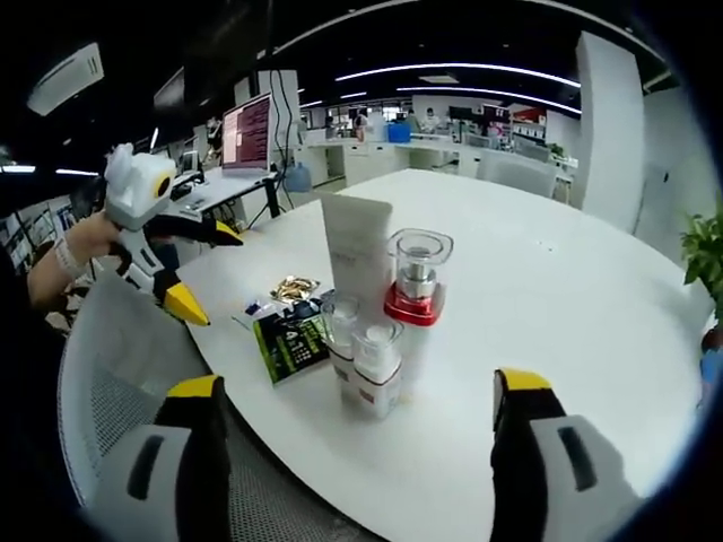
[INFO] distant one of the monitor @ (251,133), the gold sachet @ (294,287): the monitor
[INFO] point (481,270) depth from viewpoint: 38.0cm
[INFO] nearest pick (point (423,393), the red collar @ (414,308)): the red collar @ (414,308)
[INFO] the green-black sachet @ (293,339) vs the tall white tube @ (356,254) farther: the green-black sachet
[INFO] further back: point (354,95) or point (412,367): point (354,95)
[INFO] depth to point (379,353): 14.1cm
